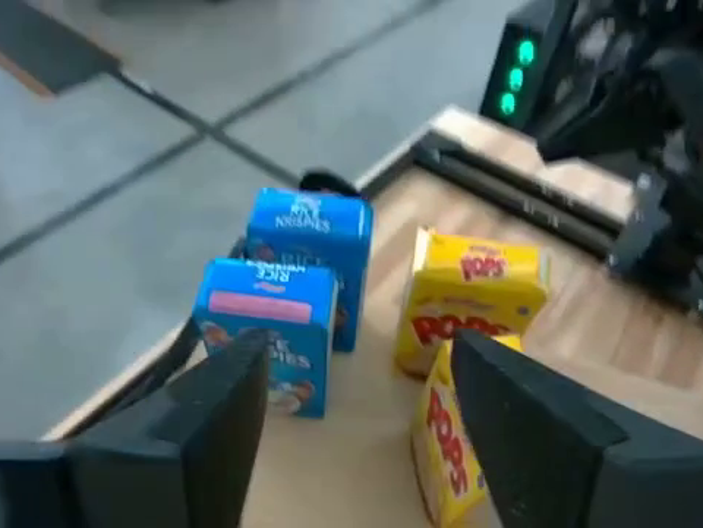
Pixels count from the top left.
extra depth of point column 303, row 38 over point column 56, row 93: 0.5 metres
point column 101, row 316 depth from viewpoint: 1.5 metres
point column 189, row 30 camera depth: 2.8 metres
point column 350, row 178 farther than point column 277, row 370 by: 1.8 metres
